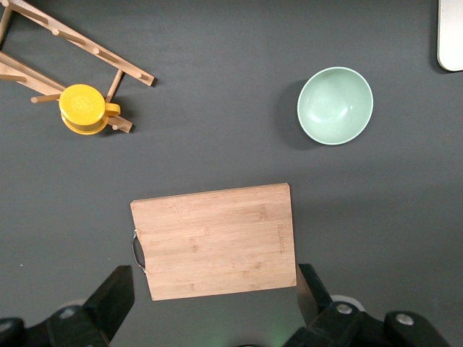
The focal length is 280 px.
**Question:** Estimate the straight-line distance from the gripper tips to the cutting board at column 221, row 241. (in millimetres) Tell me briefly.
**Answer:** Approximately 441 millimetres.

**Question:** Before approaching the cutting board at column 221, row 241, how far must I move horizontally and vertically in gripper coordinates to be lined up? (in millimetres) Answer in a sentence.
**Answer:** It's 17 millimetres left and 115 millimetres down in the gripper's frame.

